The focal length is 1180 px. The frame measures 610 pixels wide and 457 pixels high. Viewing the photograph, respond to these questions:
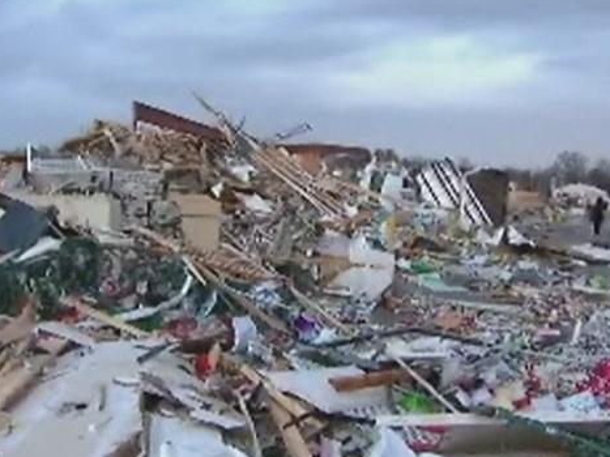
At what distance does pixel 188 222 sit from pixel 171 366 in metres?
6.30

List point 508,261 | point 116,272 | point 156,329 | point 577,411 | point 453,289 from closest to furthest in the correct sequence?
point 577,411, point 156,329, point 116,272, point 453,289, point 508,261

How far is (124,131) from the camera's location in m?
17.3

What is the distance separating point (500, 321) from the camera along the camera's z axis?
11.9 metres

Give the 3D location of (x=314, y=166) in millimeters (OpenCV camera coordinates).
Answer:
(173, -1173, 22302)

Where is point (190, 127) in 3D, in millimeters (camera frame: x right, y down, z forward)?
(-1734, -1527, 17773)

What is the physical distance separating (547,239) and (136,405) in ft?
68.8

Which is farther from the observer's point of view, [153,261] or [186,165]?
[186,165]

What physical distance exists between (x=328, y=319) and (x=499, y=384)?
319 centimetres

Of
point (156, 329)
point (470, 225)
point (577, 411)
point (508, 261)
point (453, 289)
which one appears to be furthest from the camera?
point (470, 225)

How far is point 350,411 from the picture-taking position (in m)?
6.68

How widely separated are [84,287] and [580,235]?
73.8ft

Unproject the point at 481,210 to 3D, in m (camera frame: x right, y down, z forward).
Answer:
(3.75, -0.37, 25.12)

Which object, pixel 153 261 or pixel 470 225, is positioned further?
pixel 470 225

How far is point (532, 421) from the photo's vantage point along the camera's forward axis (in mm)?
6453

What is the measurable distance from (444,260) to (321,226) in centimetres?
315

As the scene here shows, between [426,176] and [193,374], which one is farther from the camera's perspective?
[426,176]

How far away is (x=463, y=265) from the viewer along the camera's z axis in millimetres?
17506

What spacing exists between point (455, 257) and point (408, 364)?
10.9 meters

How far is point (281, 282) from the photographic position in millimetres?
11482

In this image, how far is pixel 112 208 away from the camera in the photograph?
1249 centimetres

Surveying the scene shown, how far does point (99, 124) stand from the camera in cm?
1778

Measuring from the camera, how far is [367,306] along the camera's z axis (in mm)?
12496
